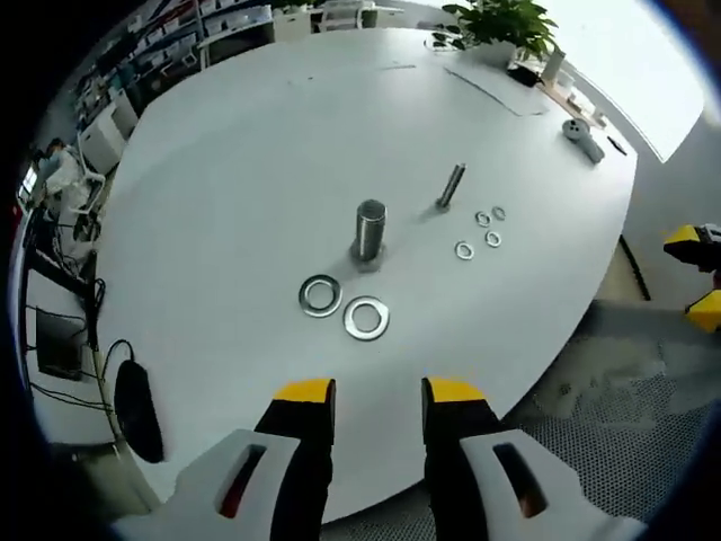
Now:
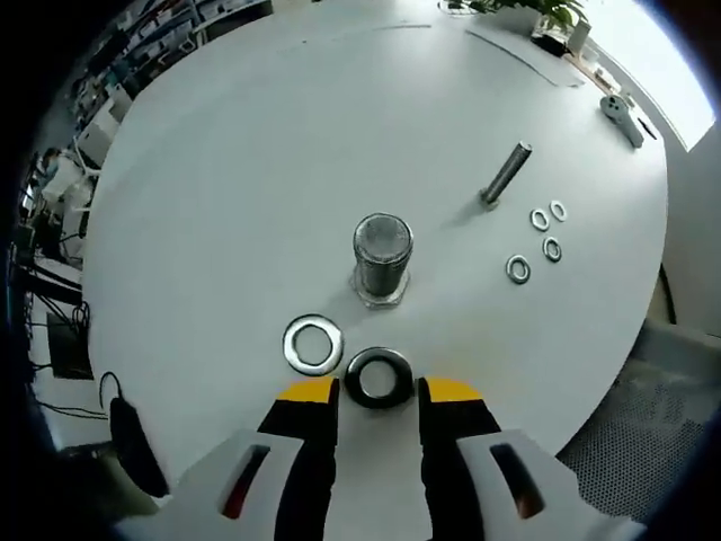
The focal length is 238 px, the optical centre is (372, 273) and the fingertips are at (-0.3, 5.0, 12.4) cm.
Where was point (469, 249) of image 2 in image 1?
[428, 237]
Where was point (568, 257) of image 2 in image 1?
[506, 245]
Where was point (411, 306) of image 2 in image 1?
[388, 270]
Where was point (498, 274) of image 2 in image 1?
[449, 254]
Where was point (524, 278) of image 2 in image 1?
[469, 258]
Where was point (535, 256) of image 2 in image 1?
[478, 243]
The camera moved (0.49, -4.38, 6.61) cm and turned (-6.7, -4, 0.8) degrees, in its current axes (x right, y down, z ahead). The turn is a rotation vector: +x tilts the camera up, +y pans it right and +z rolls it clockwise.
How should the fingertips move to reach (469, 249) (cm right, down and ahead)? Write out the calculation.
In image 1: (428, 237)
Lens distortion: small
Corrected for the turn = (428, 237) rotated by (6.7, 4, -0.8) degrees = (447, 206)
Shift in y = 206 − 249 = -43 px
Pixels from centre = 206 − 273 = -67 px
Depth = (focal length × move down − pixels from centre × move ahead) / shift = (238 × (-4.38) − (-67) × 6.61) / (-43) = (-1042.44 − (-442.87)) / (-43) = -599.57 / (-43) = 13.9 cm
Right of the camera ≈ 6.0 cm
Down from the camera ≈ -1.5 cm
Offset = (right, down, depth) − fingertips = (6.0, -1.5, 13.9) − (-0.3, 5.0, 12.4) = (6.3, -6.5, 1.5) cm
Between the fingers? no
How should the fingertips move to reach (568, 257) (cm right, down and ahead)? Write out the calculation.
In image 1: (506, 245)
Lens distortion: noticeable, but triangulation still works here
Corrected for the turn = (506, 245) rotated by (6.7, 4, -0.8) degrees = (532, 212)
Shift in y = 212 − 257 = -45 px
Pixels from centre = 212 − 273 = -61 px
Depth = (focal length × move down − pixels from centre × move ahead) / shift = (238 × (-4.38) − (-61) × 6.61) / (-45) = (-1042.44 − (-403.21)) / (-45) = -639.23 / (-45) = 14.2 cm
Right of the camera ≈ 15.7 cm
Down from the camera ≈ -1.2 cm
Offset = (right, down, depth) − fingertips = (15.7, -1.2, 14.2) − (-0.3, 5.0, 12.4) = (16.0, -6.2, 1.8) cm
Between the fingers? no
